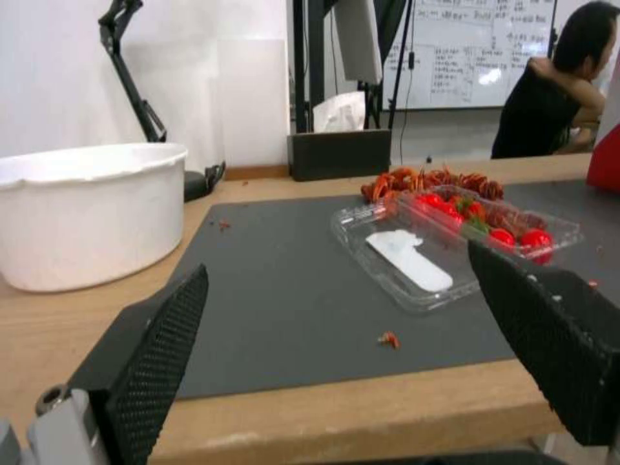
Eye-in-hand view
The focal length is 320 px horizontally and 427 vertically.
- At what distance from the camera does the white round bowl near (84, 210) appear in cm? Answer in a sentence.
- Seen from the camera, the white round bowl near (84, 210) lies at a depth of 29.7 cm.
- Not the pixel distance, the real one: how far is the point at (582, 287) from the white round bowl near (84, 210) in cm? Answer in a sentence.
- distance from the point at (582, 287) to the white round bowl near (84, 210) is roughly 35.9 cm
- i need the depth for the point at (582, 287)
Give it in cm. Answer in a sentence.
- The camera is separated from the point at (582, 287) by 8.3 cm.
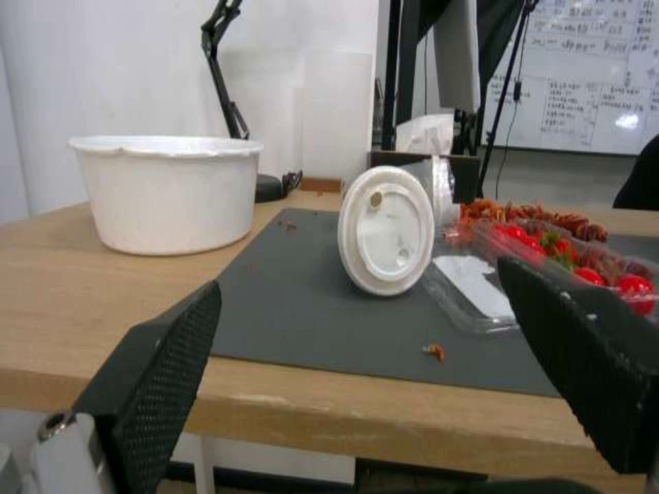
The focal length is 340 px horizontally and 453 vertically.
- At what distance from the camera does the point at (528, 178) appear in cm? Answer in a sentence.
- Seen from the camera, the point at (528, 178) lies at a depth of 254.2 cm.
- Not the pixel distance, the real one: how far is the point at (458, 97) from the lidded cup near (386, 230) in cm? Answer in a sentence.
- distance from the point at (458, 97) to the lidded cup near (386, 230) is roughly 124.7 cm
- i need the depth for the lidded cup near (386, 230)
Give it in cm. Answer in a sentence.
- The camera is separated from the lidded cup near (386, 230) by 29.6 cm.
